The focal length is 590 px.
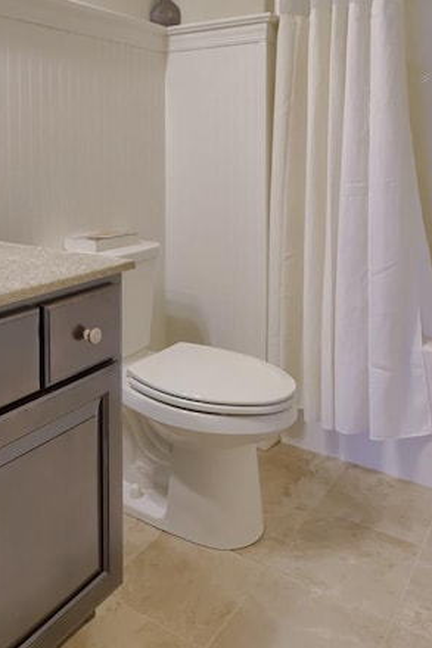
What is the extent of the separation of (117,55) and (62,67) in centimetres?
26

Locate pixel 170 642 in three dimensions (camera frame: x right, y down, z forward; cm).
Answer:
(-11, 65, 142)

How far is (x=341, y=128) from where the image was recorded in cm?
181

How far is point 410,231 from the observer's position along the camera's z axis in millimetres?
1853

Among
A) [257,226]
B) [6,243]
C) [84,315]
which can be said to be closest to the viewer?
[84,315]

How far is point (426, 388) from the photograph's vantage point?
1.94m

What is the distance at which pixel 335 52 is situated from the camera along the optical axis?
5.77 feet

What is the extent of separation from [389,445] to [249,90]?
1.27m

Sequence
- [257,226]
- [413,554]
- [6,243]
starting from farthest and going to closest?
[257,226]
[413,554]
[6,243]

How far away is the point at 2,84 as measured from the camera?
1.46 metres

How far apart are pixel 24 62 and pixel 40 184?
353 millimetres

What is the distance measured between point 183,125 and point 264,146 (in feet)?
1.11

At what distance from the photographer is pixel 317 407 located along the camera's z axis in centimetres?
212

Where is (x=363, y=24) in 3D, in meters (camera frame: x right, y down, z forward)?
(0.46, -0.94, 1.70)

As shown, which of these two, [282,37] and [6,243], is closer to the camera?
[6,243]

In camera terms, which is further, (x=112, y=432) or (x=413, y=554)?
(x=413, y=554)

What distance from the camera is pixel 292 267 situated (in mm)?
2034

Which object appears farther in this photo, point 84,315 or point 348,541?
point 348,541

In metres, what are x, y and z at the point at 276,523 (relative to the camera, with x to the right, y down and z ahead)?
(0.16, 0.53, 1.83)

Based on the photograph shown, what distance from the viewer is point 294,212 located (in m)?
1.99

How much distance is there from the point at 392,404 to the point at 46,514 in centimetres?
117

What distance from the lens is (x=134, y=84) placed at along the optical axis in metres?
1.92

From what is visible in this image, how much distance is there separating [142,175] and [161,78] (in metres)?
0.38
